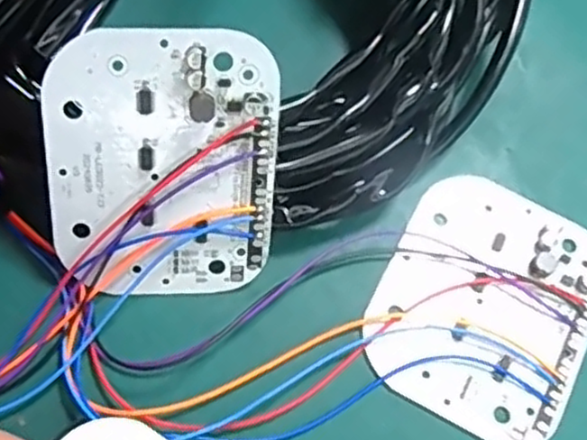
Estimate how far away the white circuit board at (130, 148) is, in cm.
26.4
